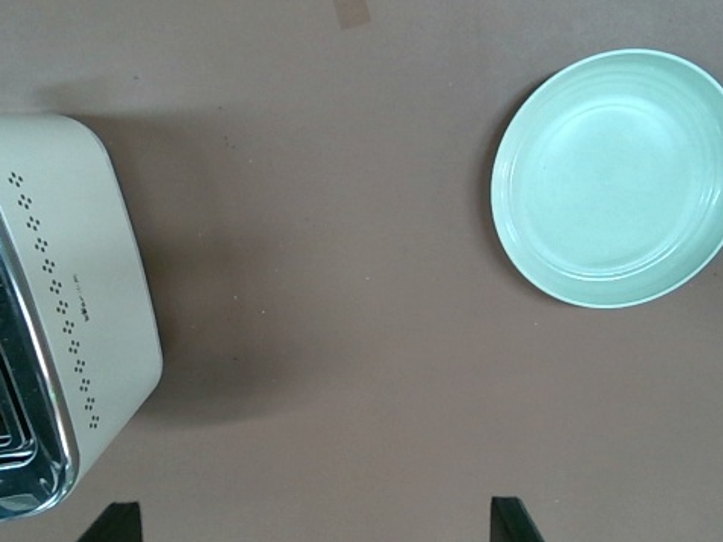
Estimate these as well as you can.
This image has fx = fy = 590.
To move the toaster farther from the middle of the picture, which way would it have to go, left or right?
left
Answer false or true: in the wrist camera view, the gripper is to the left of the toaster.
false
